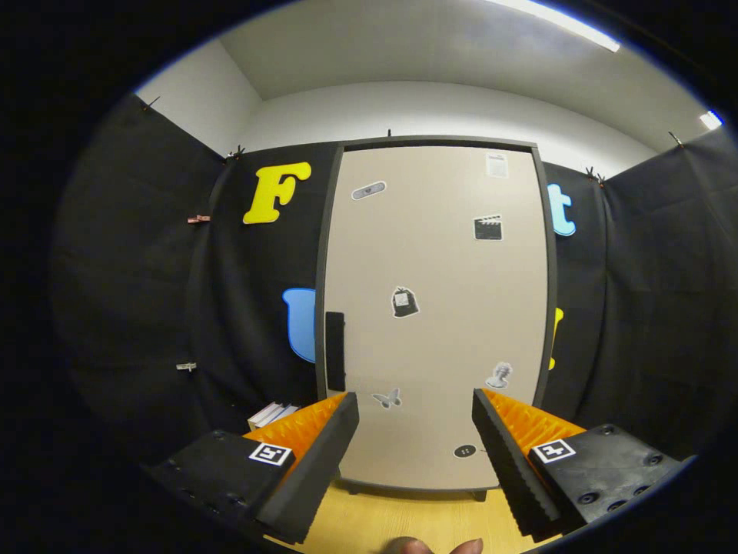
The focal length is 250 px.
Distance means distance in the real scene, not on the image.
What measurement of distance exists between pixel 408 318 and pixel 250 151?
1353 millimetres

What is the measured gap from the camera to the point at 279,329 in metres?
0.90

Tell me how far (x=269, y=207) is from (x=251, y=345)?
63.8 cm

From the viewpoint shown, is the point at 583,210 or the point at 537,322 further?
the point at 583,210

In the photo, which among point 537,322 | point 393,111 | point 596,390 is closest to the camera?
point 537,322

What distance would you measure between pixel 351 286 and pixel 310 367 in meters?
0.63

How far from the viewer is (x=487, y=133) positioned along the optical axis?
91.0cm

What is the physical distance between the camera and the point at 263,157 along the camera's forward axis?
104.8cm

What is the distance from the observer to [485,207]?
0.35 m

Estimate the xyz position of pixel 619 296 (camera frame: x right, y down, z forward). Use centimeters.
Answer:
(99.0, 7.9, 63.4)

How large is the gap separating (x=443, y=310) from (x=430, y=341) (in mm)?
56

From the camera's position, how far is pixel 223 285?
0.91 metres

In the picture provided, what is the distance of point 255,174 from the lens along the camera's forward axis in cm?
103.1

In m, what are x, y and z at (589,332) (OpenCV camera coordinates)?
(0.900, 0.260, 0.726)

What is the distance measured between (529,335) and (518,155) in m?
0.36

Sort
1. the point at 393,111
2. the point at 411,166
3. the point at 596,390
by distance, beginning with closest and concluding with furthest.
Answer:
the point at 411,166 < the point at 596,390 < the point at 393,111

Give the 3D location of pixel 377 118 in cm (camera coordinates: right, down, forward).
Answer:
(-0.2, -88.6, 100.0)

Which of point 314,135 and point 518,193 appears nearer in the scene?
point 518,193

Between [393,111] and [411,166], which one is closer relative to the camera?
[411,166]

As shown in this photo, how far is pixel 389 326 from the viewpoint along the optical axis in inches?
14.44

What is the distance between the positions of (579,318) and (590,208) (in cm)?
58.4

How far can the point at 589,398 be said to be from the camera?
643 millimetres

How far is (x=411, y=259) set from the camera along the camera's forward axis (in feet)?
1.22
